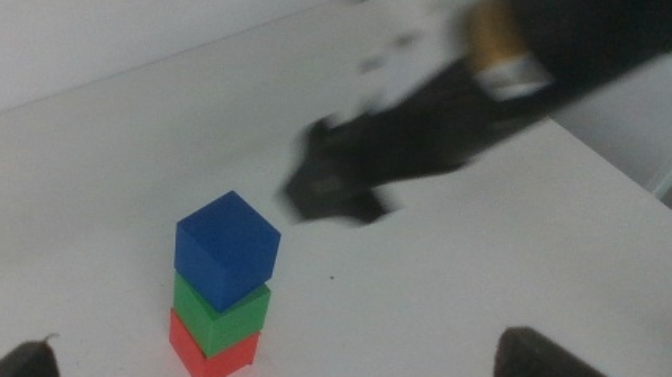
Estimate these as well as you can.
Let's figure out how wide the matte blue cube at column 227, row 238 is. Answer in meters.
0.065
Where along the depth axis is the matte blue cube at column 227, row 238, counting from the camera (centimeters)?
46.1
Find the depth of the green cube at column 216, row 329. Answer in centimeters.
48.5
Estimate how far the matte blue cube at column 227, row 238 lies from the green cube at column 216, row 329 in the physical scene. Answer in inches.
2.7
